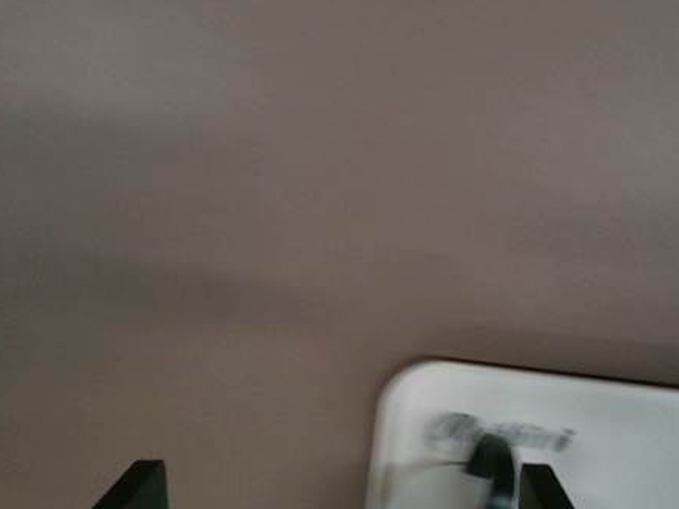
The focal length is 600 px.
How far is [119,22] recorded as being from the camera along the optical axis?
0.337 metres

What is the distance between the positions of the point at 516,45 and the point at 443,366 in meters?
0.183

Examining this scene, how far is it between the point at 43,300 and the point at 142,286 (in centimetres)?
6.3

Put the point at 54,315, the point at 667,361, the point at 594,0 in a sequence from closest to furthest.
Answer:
1. the point at 594,0
2. the point at 667,361
3. the point at 54,315

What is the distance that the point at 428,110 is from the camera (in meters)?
0.327

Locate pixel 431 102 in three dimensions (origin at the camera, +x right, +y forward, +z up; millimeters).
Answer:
(51, 326, 83)

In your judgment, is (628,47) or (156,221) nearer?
(628,47)

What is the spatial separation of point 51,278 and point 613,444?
352 mm

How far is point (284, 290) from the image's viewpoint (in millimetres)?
354

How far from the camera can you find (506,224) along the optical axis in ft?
1.093

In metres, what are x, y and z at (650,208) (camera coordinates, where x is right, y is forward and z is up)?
(0.174, 0.323, 0.025)

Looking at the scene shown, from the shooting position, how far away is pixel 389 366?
1.166 feet

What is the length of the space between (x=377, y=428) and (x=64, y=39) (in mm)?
286

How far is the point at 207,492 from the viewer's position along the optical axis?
15.07 inches

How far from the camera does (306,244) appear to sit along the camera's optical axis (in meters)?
0.348

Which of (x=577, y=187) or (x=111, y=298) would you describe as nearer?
(x=577, y=187)

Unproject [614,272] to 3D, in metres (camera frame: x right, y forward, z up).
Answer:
(0.158, 0.331, -0.010)

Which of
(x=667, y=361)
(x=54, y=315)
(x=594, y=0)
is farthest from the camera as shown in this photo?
(x=54, y=315)

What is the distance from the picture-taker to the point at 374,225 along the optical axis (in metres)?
0.342

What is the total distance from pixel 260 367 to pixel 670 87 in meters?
0.281

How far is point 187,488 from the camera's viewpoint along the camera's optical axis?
0.384 m

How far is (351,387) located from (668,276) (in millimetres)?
196

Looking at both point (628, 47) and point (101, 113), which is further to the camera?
point (101, 113)
